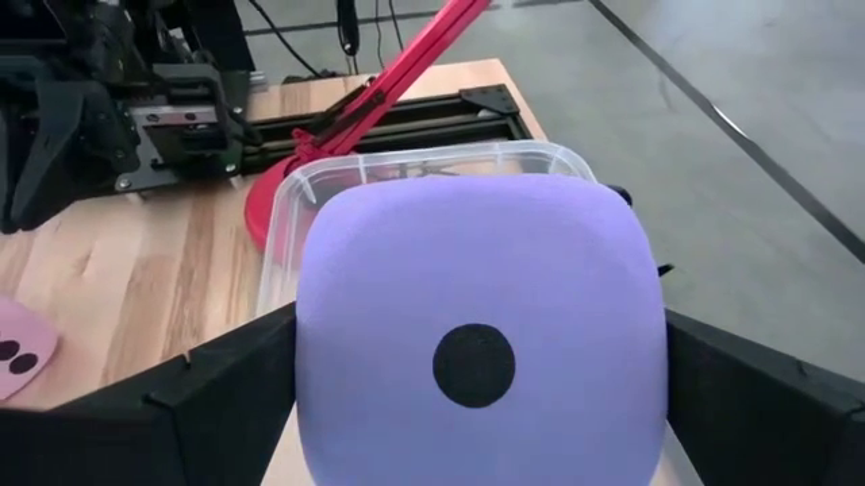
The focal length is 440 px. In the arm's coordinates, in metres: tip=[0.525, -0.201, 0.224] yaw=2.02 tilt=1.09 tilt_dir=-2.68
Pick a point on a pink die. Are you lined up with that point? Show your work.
Pink die: at (29, 336)
Going straight down, the gripper lands at: (476, 319)
Offset right in the image ≈ -0.315 m
Offset up in the image ≈ 0.106 m (measured parallel to the ground, though from here the point appears below the landing spot)
Image right, in the arm's axes = (cos(yaw), sin(yaw)) = (cos(2.02), sin(2.02)) = (-0.434, 0.901)
Image up, in the arm's axes = (-sin(yaw), cos(yaw)) = (-0.901, -0.434)
Move = offset right × image right + offset up × image up = -0.315 × (-0.434, 0.901) + 0.106 × (-0.901, -0.434) = (0.041, -0.330) m
Goal = tip + move = (0.525, -0.201) + (0.041, -0.330) = (0.566, -0.531) m
Distance to move = √(0.041² + (-0.330)²) = 0.333 m
Lined up (within 0.02 m)? 0.333 ≥ 0.02, so no
